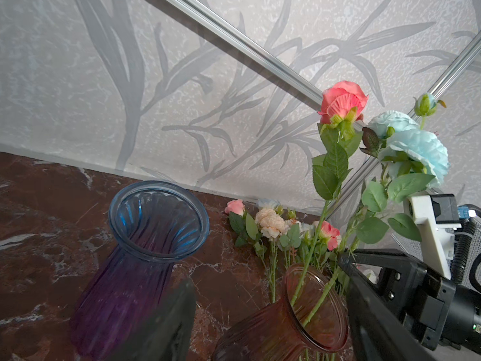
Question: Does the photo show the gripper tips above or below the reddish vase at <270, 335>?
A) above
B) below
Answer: A)

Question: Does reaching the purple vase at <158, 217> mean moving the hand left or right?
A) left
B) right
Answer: A)

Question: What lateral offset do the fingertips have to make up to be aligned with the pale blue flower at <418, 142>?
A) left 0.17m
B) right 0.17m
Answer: B)

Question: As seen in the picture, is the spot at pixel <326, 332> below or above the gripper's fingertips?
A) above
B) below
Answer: B)

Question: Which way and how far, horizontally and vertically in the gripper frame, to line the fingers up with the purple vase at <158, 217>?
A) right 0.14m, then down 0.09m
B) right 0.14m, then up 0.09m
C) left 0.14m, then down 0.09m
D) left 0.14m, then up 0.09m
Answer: C)

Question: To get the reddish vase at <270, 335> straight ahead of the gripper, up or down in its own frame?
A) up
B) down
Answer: B)

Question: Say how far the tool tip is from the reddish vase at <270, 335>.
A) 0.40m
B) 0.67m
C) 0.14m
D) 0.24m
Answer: D)

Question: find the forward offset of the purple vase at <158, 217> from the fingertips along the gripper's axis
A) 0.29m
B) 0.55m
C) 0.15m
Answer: C)

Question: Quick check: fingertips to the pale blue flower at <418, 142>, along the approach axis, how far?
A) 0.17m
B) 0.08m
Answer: A)

